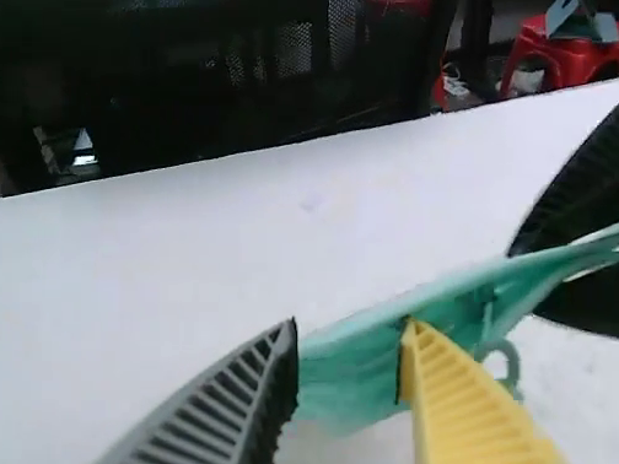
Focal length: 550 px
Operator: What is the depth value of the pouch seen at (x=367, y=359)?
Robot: ~0.14 m.
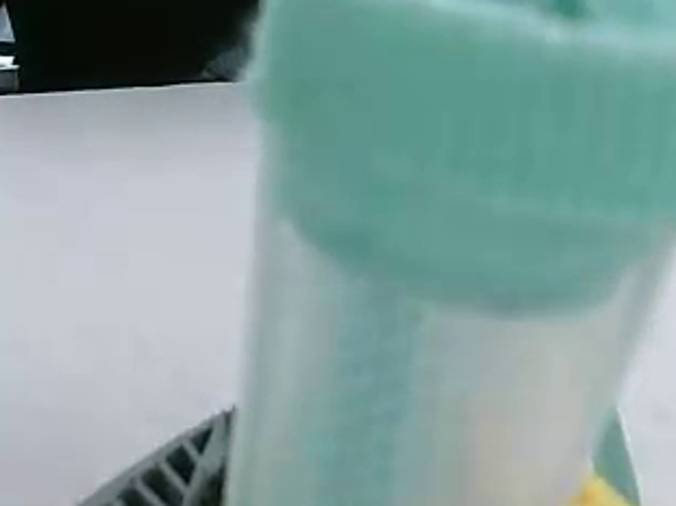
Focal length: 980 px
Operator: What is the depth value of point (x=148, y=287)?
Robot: ~0.36 m.
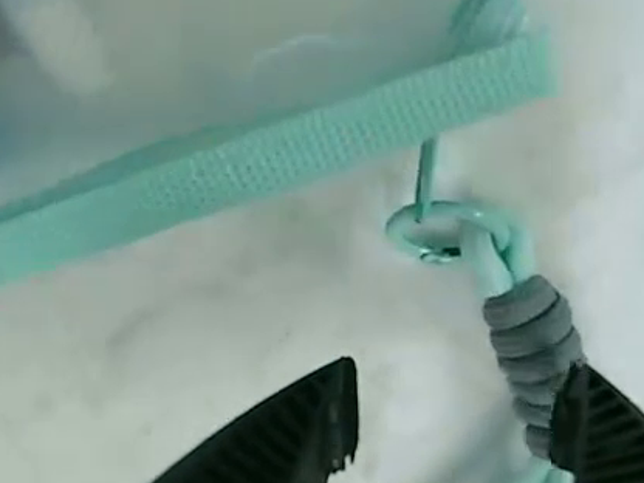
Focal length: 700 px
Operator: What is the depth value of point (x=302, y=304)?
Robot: ~0.15 m.
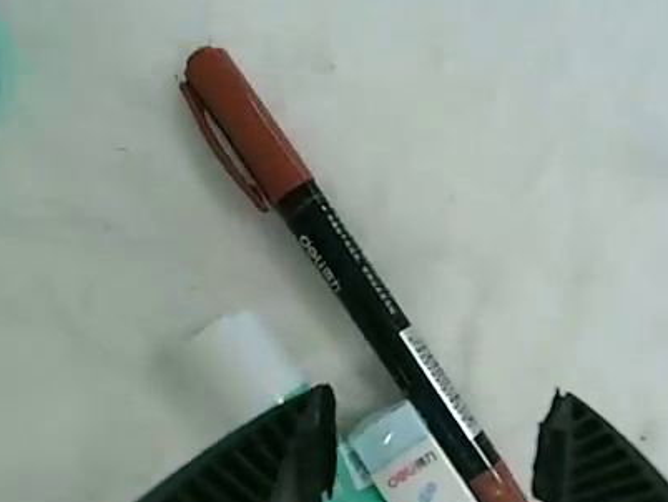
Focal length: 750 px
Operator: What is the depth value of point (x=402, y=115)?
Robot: ~0.19 m.
